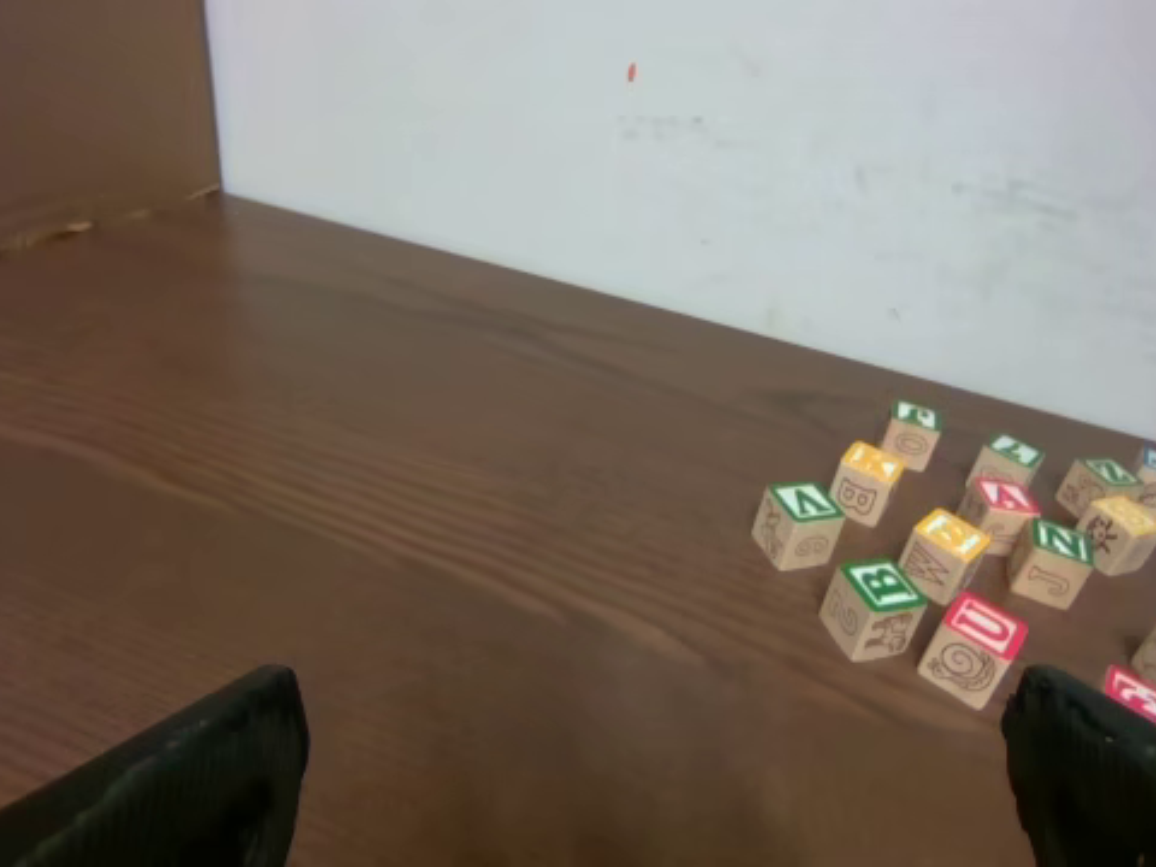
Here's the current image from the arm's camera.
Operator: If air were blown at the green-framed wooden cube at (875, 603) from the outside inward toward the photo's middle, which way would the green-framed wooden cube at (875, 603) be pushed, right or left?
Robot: Left
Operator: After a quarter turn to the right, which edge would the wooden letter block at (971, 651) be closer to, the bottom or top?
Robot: Bottom
